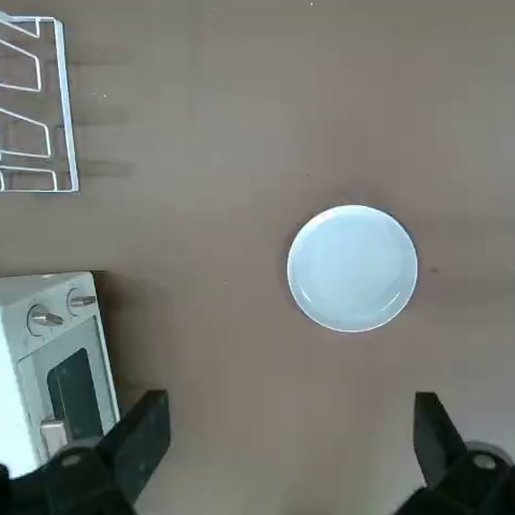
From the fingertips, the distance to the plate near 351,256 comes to 449 millimetres.
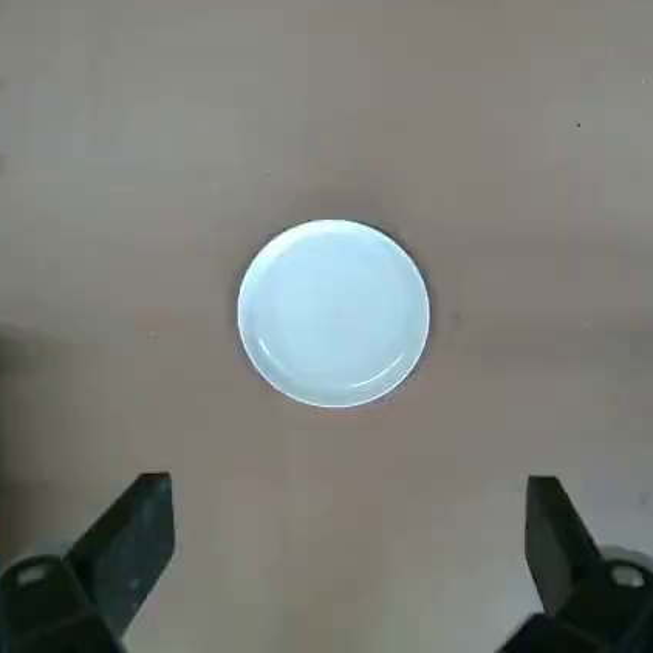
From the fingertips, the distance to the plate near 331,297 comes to 433 millimetres.
